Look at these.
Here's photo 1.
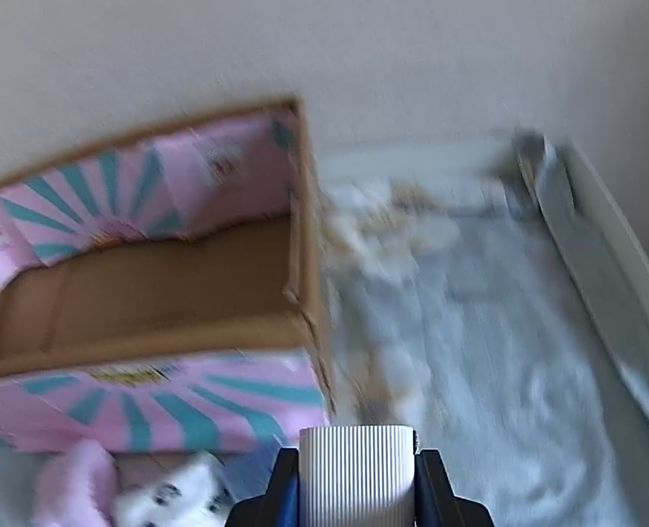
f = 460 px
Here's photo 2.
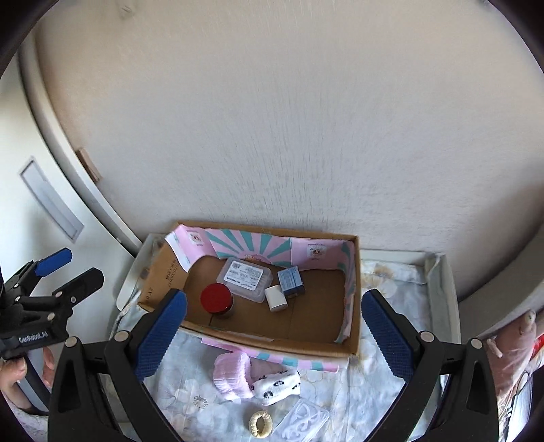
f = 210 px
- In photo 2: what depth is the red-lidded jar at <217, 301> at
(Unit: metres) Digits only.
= 0.319
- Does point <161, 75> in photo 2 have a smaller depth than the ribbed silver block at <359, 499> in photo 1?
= Nope
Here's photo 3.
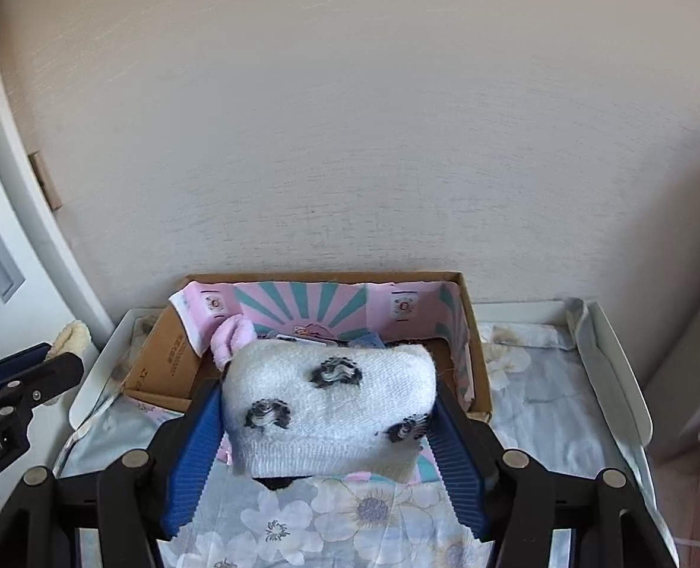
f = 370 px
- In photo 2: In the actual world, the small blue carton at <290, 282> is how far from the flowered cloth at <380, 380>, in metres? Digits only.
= 0.226
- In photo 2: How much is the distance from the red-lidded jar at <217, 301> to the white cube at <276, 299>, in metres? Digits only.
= 0.095
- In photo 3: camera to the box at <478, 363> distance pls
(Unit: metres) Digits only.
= 0.280
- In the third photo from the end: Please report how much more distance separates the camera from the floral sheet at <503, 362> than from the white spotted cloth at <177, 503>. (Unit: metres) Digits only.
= 0.056
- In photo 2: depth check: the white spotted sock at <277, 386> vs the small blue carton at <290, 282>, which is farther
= small blue carton
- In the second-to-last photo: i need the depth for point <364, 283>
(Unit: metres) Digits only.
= 0.345
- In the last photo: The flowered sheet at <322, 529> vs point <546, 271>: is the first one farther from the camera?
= Nope
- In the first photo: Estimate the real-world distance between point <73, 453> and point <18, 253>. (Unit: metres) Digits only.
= 0.220
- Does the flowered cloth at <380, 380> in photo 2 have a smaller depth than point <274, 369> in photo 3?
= Nope
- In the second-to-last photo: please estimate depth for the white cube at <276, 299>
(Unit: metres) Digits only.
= 0.327
